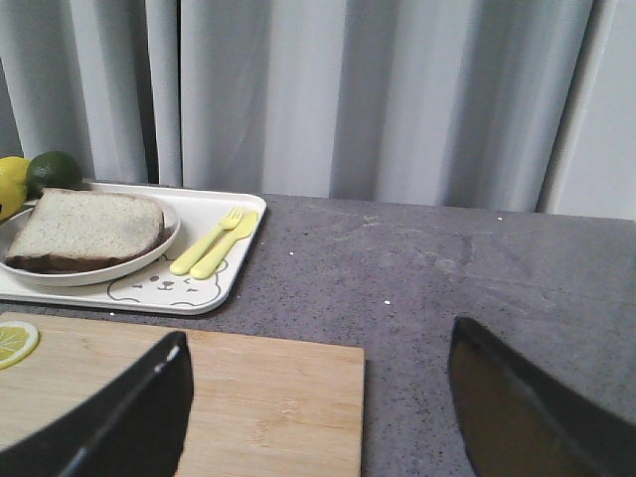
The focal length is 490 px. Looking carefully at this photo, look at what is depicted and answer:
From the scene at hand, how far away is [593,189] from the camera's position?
683 millimetres

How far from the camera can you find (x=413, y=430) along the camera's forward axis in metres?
0.37

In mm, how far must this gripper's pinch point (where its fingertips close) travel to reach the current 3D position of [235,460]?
245

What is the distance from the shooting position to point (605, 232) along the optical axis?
0.66 meters

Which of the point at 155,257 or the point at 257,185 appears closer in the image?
the point at 155,257

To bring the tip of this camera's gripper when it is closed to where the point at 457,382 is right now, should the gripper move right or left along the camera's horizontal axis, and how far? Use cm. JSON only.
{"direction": "right", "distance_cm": 2.9}

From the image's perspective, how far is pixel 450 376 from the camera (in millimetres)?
115

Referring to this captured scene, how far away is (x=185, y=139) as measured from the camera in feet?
2.36

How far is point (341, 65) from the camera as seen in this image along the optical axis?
65.4cm

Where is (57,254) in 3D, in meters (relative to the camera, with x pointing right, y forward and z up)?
(-0.257, 0.492, -0.028)

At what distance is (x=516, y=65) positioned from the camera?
660mm

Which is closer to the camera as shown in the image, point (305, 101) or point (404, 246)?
point (404, 246)

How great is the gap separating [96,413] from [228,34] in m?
0.66

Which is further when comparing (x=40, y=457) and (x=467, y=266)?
(x=467, y=266)

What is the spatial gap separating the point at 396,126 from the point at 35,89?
528 millimetres

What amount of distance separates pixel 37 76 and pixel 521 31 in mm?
676

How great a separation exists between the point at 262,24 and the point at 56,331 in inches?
18.10

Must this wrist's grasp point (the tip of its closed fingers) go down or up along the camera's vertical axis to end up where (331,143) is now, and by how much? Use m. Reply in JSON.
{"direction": "up", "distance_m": 0.153}

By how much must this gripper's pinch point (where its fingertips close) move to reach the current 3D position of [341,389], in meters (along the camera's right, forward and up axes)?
(0.017, 0.262, -0.093)

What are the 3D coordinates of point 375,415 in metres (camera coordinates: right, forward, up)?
(0.046, 0.378, -0.145)

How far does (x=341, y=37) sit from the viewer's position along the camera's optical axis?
63.9cm

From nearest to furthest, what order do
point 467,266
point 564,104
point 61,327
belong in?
point 61,327
point 467,266
point 564,104

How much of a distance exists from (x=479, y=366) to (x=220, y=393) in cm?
31.1

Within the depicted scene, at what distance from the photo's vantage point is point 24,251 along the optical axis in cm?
49.0

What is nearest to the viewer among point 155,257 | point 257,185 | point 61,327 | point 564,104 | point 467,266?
point 61,327

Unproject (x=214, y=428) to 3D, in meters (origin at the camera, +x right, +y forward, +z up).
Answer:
(-0.070, 0.344, -0.141)

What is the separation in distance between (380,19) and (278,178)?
0.27 meters
